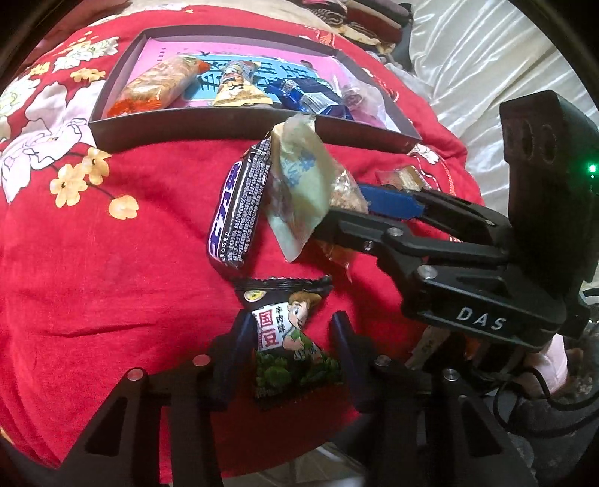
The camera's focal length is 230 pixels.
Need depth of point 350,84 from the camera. about 19.5 cm
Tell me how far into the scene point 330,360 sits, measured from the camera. about 11.3 cm
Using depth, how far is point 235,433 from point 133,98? about 20.7 cm
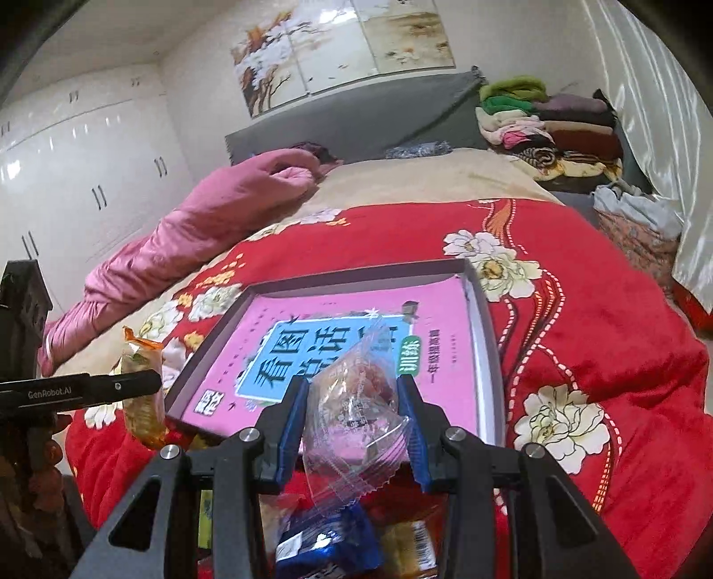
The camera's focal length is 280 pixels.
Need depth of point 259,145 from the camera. about 190.8 cm
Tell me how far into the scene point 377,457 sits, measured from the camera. about 8.9 cm
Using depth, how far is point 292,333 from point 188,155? about 308.1 cm
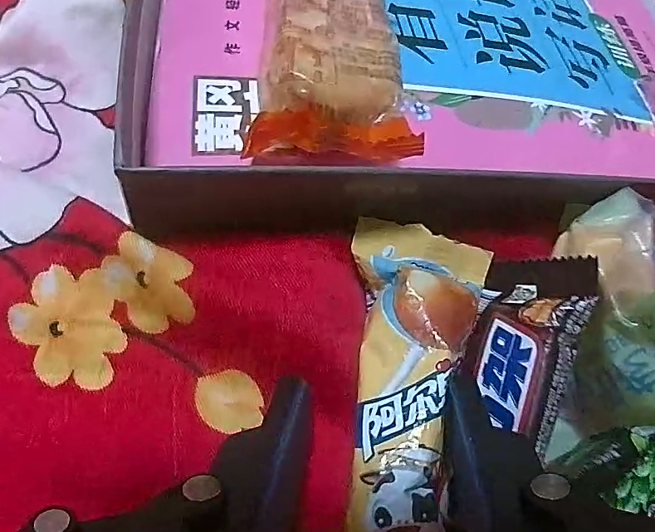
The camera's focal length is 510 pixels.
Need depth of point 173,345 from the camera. about 11.5 cm
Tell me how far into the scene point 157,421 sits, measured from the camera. about 10.7 cm
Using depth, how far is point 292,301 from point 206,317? about 2.1 cm
